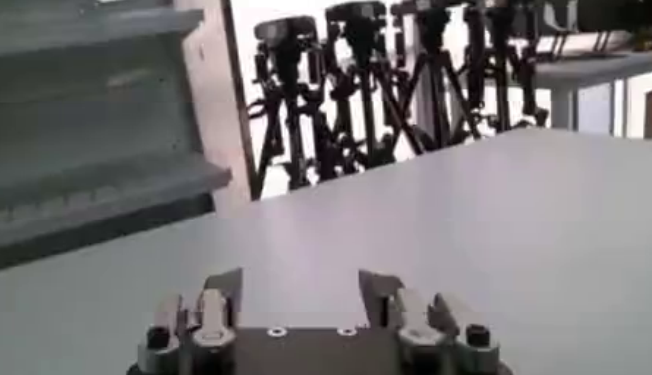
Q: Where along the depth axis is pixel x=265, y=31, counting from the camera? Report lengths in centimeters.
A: 127.0 cm
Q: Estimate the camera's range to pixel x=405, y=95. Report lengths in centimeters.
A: 166.2 cm
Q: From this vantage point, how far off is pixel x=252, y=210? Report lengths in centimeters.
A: 63.6 cm
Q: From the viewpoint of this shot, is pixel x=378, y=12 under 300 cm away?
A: yes
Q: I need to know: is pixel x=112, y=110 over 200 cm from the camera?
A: no
